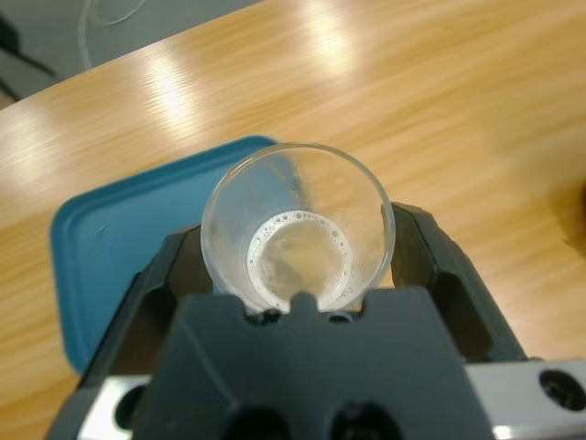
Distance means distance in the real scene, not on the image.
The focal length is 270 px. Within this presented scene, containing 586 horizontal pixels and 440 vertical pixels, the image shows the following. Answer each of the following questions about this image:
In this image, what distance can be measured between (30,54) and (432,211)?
2140 millimetres

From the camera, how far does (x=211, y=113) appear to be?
28.4cm

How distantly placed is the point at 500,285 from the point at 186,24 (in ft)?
5.542

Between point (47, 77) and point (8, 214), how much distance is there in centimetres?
161.7

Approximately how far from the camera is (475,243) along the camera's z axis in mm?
234

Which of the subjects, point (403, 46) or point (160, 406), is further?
point (403, 46)

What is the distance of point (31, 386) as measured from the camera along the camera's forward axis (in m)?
0.238

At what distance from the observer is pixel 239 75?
29.2cm

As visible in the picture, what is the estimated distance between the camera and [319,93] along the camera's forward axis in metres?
0.279

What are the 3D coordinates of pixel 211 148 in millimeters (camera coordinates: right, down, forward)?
(-83, -85, 259)

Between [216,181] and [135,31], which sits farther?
[135,31]

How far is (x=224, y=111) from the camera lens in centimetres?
28.3

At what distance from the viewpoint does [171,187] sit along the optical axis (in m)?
0.266

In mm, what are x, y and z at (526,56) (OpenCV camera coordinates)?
(232, -186, 270)

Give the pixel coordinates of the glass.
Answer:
(298,230)

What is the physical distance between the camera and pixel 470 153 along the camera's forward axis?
0.827ft

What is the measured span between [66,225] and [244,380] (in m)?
0.314

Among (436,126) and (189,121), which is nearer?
(436,126)

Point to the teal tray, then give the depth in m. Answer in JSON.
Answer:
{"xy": [102, 238], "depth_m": 0.261}
